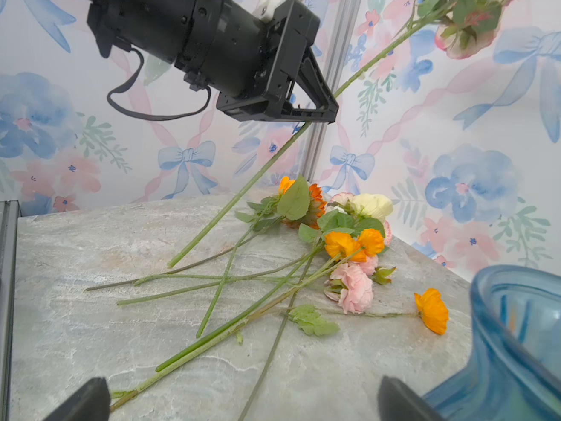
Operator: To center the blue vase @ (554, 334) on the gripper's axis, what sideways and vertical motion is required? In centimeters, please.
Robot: right: 16.4 cm and down: 2.5 cm
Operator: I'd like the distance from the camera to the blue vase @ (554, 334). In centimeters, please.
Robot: approx. 15.0 cm
